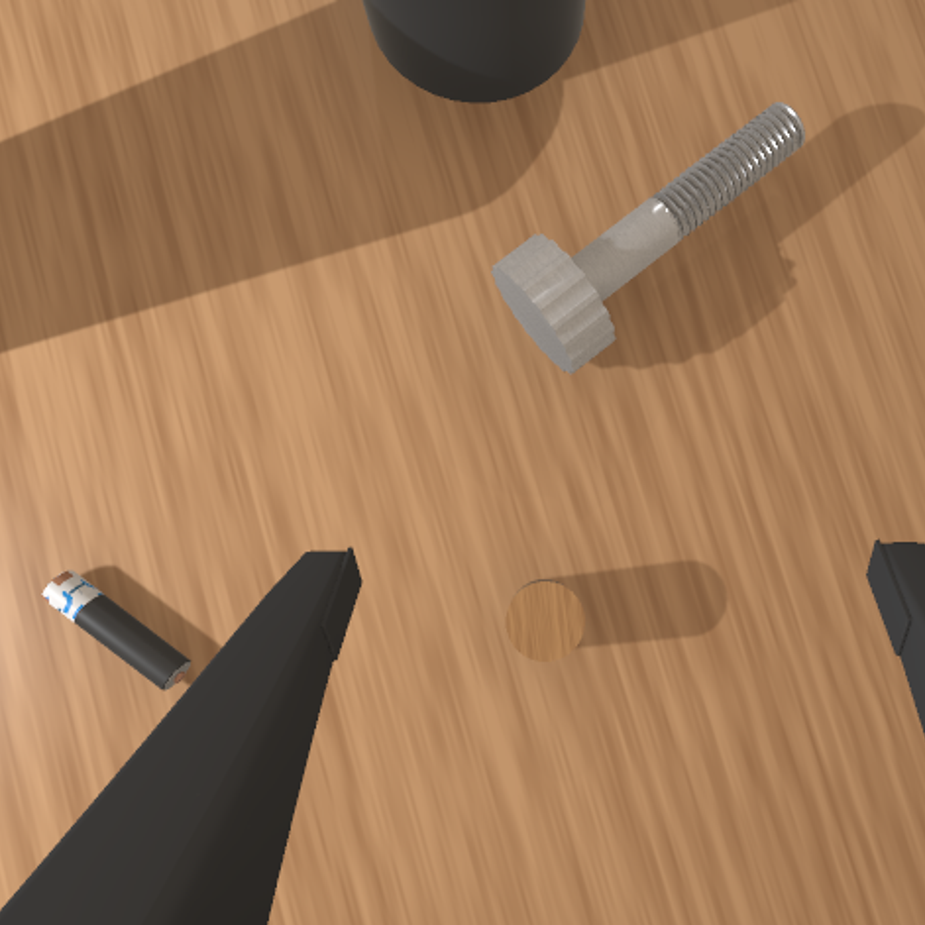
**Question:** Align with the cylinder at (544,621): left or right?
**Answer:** Left.

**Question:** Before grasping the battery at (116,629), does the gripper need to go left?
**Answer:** Yep.

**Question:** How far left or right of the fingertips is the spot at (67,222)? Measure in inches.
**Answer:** Left by 6.5 in.

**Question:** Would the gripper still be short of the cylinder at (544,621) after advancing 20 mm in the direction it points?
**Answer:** Yep.

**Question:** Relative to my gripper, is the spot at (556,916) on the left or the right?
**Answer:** Left.

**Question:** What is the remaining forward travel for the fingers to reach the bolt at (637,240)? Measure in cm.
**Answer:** About 13.3 cm.

